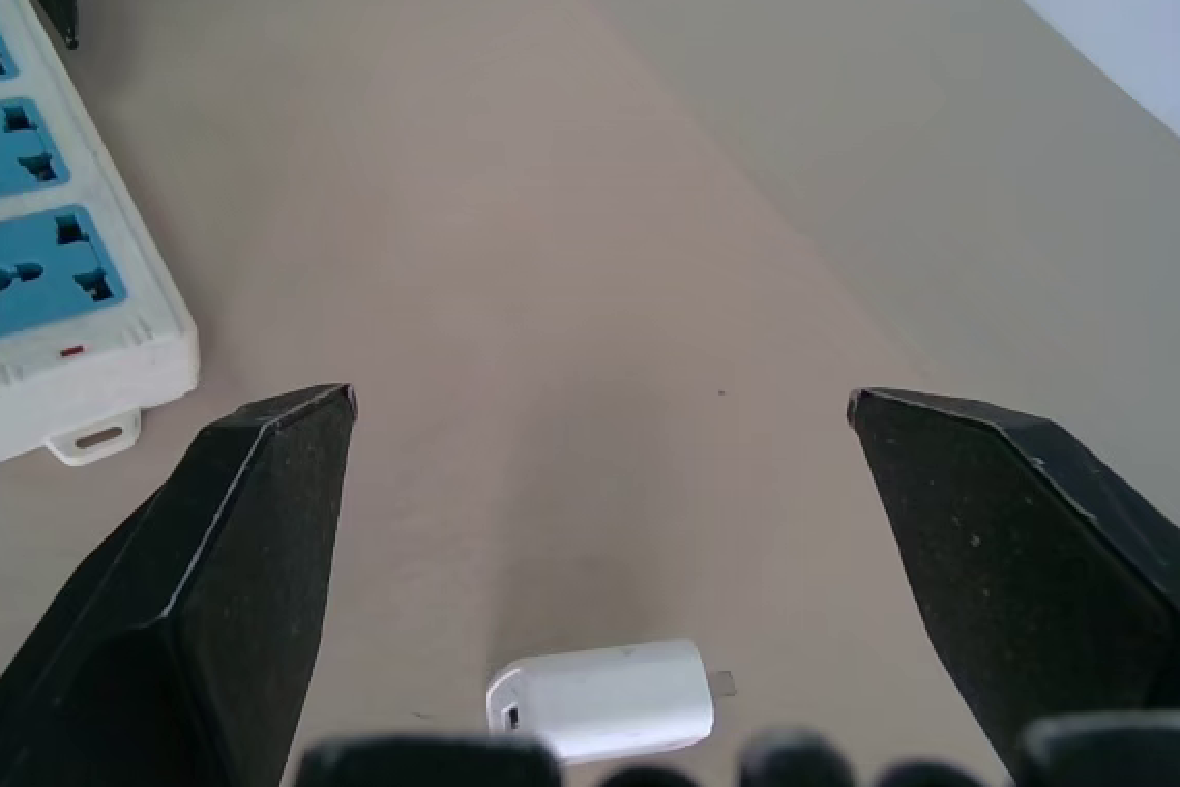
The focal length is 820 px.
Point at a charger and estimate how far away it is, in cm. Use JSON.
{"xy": [599, 698], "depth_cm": 19.7}
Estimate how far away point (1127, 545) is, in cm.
6.1
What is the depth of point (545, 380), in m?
0.276
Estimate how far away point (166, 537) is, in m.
0.063
